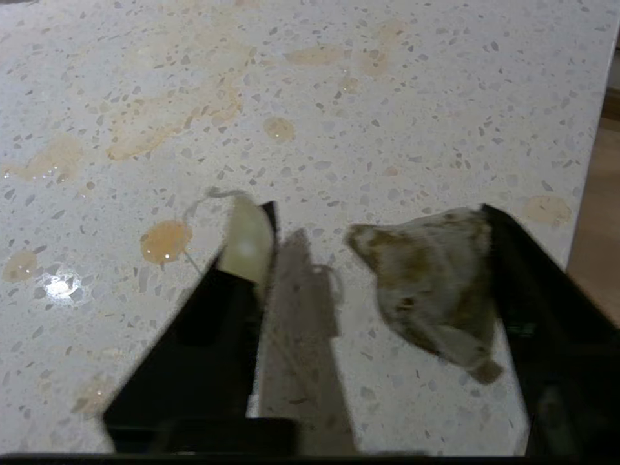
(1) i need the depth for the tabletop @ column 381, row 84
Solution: 6.1 in.
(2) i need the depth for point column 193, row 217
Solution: 5.6 in.
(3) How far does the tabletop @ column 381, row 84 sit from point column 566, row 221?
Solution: 3.1 in.
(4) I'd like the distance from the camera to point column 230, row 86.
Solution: 6.4 in.
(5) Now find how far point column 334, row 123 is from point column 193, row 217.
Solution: 2.3 in.
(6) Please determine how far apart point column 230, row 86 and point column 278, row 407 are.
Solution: 4.5 in.
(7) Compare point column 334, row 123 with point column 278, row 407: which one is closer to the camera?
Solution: Point column 278, row 407.
